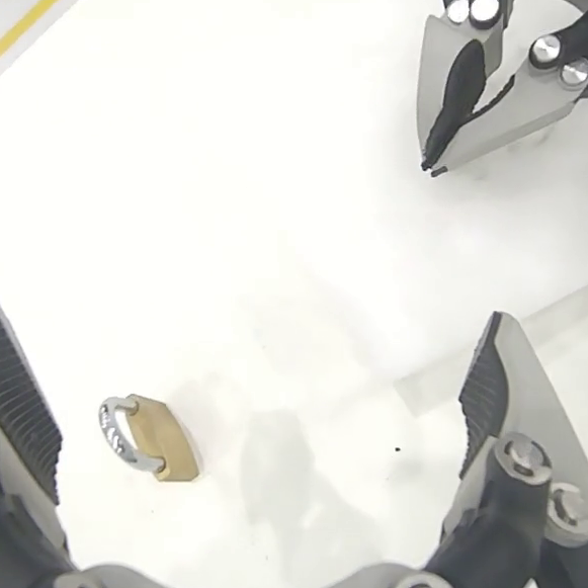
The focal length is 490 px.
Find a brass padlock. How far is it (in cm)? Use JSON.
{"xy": [160, 448], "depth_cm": 22.6}
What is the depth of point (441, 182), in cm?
26.1
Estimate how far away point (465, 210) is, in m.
0.252
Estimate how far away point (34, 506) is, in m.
0.081
